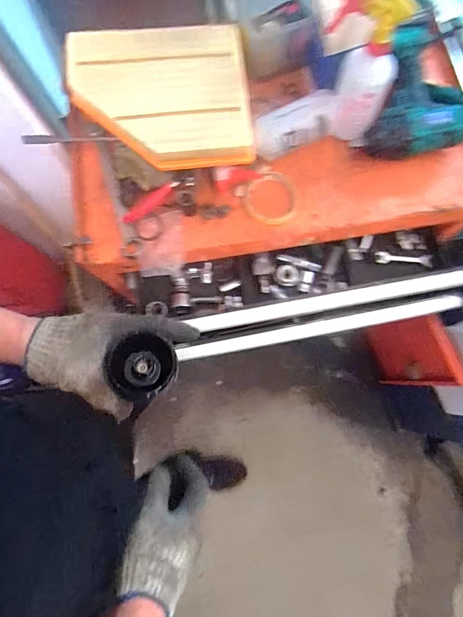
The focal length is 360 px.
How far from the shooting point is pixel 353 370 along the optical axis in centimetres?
140.5

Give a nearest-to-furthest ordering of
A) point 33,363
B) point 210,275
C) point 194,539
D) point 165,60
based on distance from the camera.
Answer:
point 33,363
point 194,539
point 165,60
point 210,275

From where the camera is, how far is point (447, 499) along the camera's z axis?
1372 mm

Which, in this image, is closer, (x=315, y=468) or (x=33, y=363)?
(x=33, y=363)

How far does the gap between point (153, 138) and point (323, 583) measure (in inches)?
65.44

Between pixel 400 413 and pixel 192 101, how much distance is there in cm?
130.6

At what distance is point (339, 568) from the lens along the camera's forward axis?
144.6 centimetres

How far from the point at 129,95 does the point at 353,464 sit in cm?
144.2

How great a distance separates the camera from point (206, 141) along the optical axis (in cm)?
52.0

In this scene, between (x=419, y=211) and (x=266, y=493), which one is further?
(x=266, y=493)

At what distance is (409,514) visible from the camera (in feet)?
4.728

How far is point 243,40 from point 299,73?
4.59 inches

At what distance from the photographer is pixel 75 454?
1.881 feet

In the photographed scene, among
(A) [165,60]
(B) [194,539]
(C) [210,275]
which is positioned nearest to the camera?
(B) [194,539]

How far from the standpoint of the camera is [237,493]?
5.141 ft

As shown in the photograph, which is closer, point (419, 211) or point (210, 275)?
point (419, 211)

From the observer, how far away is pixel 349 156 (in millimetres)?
588

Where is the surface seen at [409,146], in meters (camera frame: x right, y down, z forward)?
(0.282, -0.257, 0.546)

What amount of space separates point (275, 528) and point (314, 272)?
4.220ft

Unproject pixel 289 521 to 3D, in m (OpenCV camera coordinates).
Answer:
(0.239, 0.856, 1.525)

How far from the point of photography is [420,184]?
56.9 cm

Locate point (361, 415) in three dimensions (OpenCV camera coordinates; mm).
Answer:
(505, 412, 1422)

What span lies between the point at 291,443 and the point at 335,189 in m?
1.206
